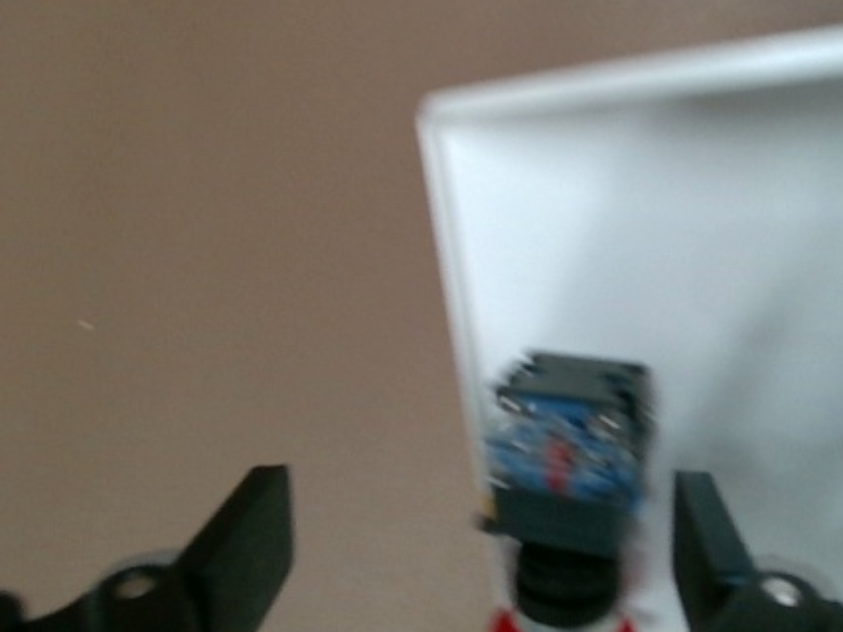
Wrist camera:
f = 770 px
The button seen at (x=569, y=469): still ahead of the fingertips after they advance 0.82 centimeters in the direction they face? (Y/N)
Y
Need the left-right offset of the button seen at (x=569, y=469) wrt the fingertips. Report lengths in cm. A rough figure will do. Tell me briefly.
Best guess: 2 centimeters right.
